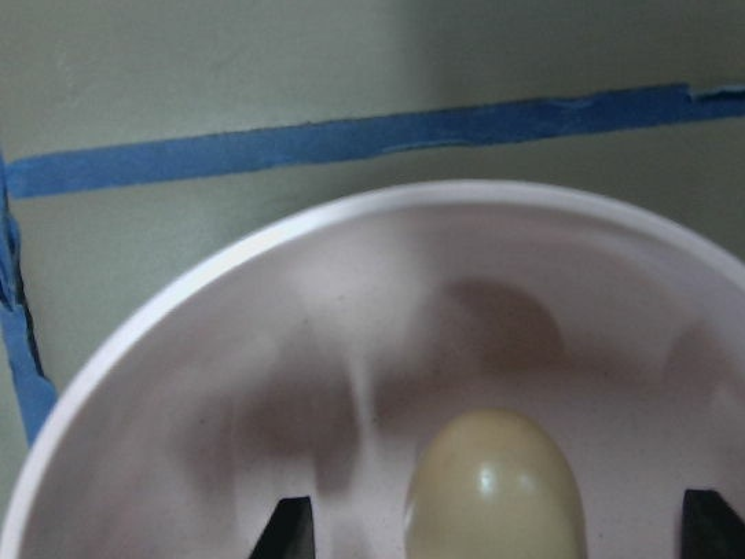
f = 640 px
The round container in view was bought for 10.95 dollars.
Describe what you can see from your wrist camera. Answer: A pale, round-sided container with a white rim fills much of the view, and a smooth, shiny, cream-yellow rounded object sits inside it. Two dark gripper tips show at the bottom edge, on either side of that object. Outside the container is a greyish-green surface marked with strips of blue tape.
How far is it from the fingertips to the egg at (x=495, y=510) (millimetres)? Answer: 17 millimeters
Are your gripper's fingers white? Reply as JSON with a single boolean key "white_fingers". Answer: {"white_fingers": false}
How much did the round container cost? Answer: 10.95 dollars
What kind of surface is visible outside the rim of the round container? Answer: A plain greyish-green flat surface
